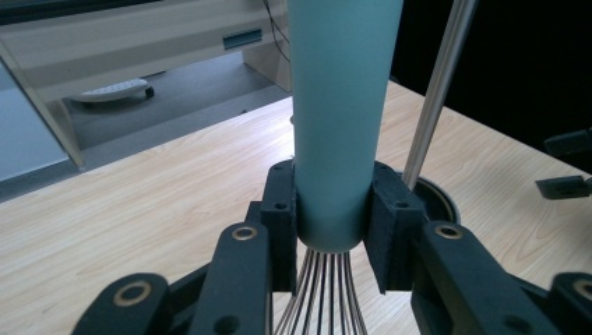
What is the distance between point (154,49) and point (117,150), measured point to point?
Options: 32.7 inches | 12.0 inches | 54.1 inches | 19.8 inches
19.8 inches
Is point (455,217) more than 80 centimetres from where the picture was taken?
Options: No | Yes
No
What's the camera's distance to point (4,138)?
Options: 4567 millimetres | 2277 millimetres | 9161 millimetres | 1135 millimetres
1135 millimetres
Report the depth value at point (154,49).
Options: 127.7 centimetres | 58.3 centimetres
127.7 centimetres
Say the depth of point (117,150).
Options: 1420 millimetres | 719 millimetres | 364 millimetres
1420 millimetres
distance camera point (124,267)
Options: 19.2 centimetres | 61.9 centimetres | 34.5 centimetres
34.5 centimetres
